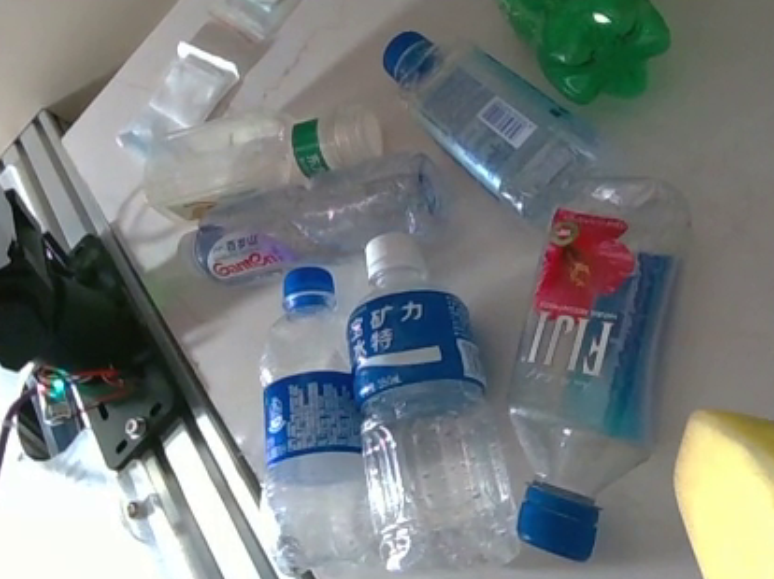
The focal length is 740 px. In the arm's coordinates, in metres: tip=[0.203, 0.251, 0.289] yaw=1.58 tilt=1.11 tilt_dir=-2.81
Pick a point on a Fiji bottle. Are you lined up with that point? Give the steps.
Fiji bottle: at (597, 357)
Where the gripper would land if lowered vertically: (692, 572)
Gap right in the image ≈ -0.010 m
Gap up in the image ≈ 0.076 m
Image right, in the arm's axes = (cos(yaw), sin(yaw)) = (cos(1.58), sin(1.58)) = (-0.009, 1.000)
Image up, in the arm's axes = (-sin(yaw), cos(yaw)) = (-1.000, -0.009)
Move = gap right × image right + gap up × image up = -0.010 × (-0.009, 1.000) + 0.076 × (-1.000, -0.009) = (-0.076, -0.011) m
New position = tip + move = (0.203, 0.251) + (-0.076, -0.011) = (0.127, 0.240) m
Distance to move = √((-0.076)² + (-0.011)²) = 0.077 m
Lined up (within 0.02 m)? 0.077 ≥ 0.02, so no
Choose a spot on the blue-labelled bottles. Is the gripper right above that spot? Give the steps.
Blue-labelled bottles: at (415, 415)
Where the gripper would land if lowered vertically: (692, 572)
Gap right in the image ≈ -0.092 m
Gap up in the image ≈ 0.063 m
Image right, in the arm's axes = (cos(yaw), sin(yaw)) = (cos(1.58), sin(1.58)) = (-0.009, 1.000)
Image up, in the arm's axes = (-sin(yaw), cos(yaw)) = (-1.000, -0.009)
Move = gap right × image right + gap up × image up = -0.092 × (-0.009, 1.000) + 0.063 × (-1.000, -0.009) = (-0.062, -0.093) m
New position = tip + move = (0.203, 0.251) + (-0.062, -0.093) = (0.141, 0.158) m
Distance to move = √((-0.062)² + (-0.093)²) = 0.112 m
Lined up (within 0.02 m)? 0.112 ≥ 0.02, so no
